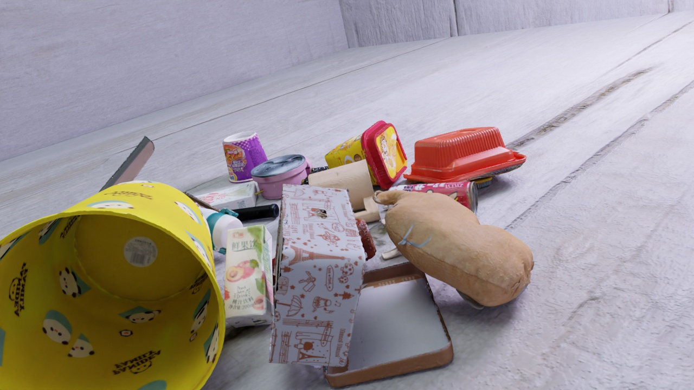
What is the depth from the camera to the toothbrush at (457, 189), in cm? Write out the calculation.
Edge pixels: (391, 187), (477, 211)
Physical span across the view ≈ 15.1 cm
Span in the image = √((477 - 391)² + (211 - 187)²) = 89 px
Focal length ≈ 500 px
Depth = focal length · physical span / span in the image = 500 · 15.1 / 89 = 84.8 cm
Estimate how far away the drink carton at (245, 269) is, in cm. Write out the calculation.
Edge pixels: (248, 226), (248, 326)
Physical span across the view ≈ 12.6 cm
Span in the image = 326 - 226 = 100 px
Depth = focal length · physical span / span in the image = 500 · 12.6 / 100 = 63.0 cm
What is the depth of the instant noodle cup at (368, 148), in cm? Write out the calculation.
Edge pixels: (328, 167), (395, 127)
Physical span across the view ≈ 15.0 cm
Span in the image = √((395 - 328)² + (167 - 127)²) = 78 px
Depth = focal length · physical span / span in the image = 500 · 15.0 / 78 = 96.2 cm
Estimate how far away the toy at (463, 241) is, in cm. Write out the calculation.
Edge pixels: (374, 193), (527, 285)
Physical span across the view ≈ 20.8 cm
Span in the image = √((527 - 374)² + (285 - 193)²) = 179 px
Depth = focal length · physical span / span in the image = 500 · 20.8 / 179 = 58.1 cm
